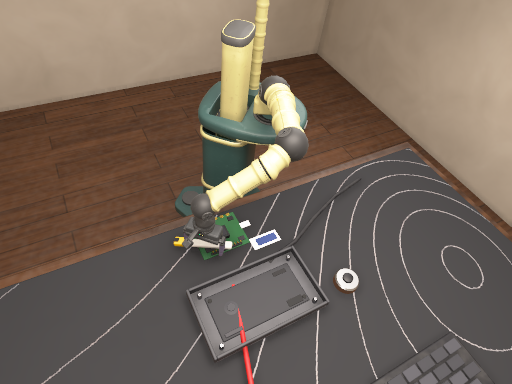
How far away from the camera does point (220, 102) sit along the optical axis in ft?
4.535

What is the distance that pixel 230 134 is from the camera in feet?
4.470

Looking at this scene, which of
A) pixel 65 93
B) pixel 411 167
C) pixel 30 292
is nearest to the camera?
pixel 30 292

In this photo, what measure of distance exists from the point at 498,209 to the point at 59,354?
2.717 m

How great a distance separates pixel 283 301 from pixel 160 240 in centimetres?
48.1

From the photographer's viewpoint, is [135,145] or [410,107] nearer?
[135,145]

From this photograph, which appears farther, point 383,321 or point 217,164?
point 217,164

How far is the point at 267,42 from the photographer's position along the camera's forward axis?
10.967ft

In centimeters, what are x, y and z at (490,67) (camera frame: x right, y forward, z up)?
(148.9, 224.2, 79.1)

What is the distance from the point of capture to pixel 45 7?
7.624 feet

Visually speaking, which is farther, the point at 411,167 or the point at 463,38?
the point at 463,38

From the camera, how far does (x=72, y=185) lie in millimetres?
2285

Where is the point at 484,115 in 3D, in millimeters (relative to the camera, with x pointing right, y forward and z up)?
(1531, 2366, 513)

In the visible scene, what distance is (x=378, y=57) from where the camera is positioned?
9.895 feet

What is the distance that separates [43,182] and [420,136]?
2.803m

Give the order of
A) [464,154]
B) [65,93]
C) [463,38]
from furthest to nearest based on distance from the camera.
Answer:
[65,93] > [464,154] > [463,38]

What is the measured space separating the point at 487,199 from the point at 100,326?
260.4cm

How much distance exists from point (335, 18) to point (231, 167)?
2529mm

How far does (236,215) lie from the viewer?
1.364 m

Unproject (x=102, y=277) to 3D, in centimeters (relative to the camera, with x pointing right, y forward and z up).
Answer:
(-50.0, 115.0, -27.8)

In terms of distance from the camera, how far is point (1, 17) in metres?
2.252

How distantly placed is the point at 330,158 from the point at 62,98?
216.7 cm

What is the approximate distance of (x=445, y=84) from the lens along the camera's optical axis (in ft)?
8.357
